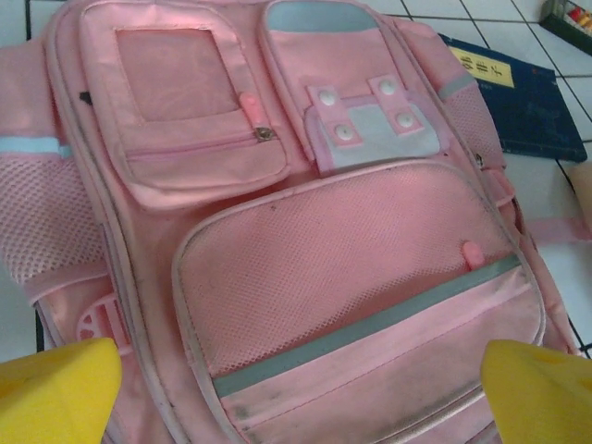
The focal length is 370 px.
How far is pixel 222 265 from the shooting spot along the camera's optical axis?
0.201 m

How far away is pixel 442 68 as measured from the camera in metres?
0.332

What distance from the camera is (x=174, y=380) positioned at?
0.587 ft

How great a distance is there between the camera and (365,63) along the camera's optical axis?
0.306 metres

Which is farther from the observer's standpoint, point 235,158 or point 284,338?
point 235,158

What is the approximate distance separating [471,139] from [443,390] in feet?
0.691

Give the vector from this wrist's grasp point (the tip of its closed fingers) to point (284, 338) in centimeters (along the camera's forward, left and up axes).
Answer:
(9.9, 0.7, -2.6)

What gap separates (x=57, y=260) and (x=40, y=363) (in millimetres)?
136

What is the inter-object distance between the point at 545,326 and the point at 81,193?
294 millimetres

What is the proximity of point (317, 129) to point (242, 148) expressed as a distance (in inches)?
2.26

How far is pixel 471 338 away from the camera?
21.6 cm

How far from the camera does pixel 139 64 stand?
0.243 meters

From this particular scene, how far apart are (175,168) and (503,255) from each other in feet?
0.729

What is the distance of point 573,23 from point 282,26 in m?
0.471

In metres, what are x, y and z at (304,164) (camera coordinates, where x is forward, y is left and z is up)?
(0.250, -0.007, 0.041)

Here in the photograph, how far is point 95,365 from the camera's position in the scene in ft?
0.275

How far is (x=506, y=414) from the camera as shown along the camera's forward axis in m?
0.085

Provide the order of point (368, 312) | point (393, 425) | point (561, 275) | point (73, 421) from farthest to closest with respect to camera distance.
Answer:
point (561, 275) → point (368, 312) → point (393, 425) → point (73, 421)

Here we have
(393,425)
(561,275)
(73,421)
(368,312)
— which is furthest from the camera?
(561,275)

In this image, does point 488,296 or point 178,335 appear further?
point 488,296

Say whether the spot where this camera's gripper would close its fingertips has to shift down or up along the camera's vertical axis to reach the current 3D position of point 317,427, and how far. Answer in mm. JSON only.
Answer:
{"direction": "down", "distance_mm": 65}

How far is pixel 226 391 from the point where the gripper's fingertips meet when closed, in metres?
0.098

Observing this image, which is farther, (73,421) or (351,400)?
(351,400)

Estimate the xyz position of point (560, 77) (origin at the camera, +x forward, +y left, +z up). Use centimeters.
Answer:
(47.8, -35.1, 19.4)

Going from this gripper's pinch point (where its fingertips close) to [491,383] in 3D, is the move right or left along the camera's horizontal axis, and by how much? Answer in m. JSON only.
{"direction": "right", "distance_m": 0.048}

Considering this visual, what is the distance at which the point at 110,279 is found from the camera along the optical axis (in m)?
0.199

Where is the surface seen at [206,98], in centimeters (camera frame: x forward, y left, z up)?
(24.9, 6.0, 8.6)
